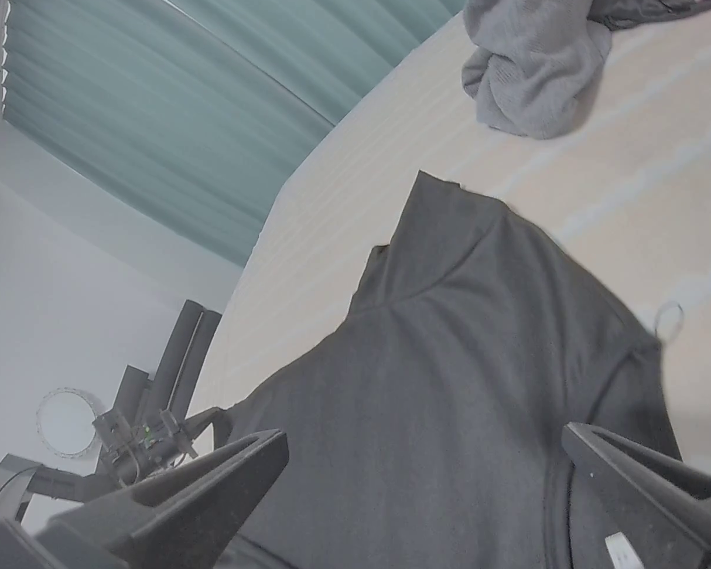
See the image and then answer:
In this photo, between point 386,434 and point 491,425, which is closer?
point 491,425

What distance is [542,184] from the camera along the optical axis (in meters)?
0.194

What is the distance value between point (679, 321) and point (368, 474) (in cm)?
21.4

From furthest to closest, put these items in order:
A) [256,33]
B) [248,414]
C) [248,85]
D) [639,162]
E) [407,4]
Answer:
[248,85], [256,33], [407,4], [248,414], [639,162]

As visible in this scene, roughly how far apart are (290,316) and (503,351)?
0.397 meters

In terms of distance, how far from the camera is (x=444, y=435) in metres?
0.164

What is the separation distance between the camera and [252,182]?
2.018 meters

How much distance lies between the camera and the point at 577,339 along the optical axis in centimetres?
12.3

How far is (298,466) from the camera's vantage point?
27.8 cm

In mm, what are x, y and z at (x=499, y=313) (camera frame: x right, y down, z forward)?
(88, 18, 172)

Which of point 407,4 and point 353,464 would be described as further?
point 407,4

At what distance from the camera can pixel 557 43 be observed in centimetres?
17.1

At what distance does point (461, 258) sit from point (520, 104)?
134 mm

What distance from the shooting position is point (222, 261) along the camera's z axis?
2611 millimetres

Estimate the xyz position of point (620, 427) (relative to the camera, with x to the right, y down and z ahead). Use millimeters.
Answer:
(110, 63, 91)

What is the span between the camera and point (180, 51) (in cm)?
133.5

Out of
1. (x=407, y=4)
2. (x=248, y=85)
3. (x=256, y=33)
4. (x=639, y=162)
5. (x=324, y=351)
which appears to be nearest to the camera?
(x=639, y=162)

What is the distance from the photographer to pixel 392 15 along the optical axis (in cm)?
106.9

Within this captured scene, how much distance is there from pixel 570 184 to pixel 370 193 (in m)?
0.339

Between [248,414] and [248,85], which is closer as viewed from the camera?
[248,414]

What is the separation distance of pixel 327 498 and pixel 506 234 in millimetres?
249

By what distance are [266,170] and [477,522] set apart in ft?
6.866

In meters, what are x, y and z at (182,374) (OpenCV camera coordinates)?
(-1.230, 0.618, 2.002)
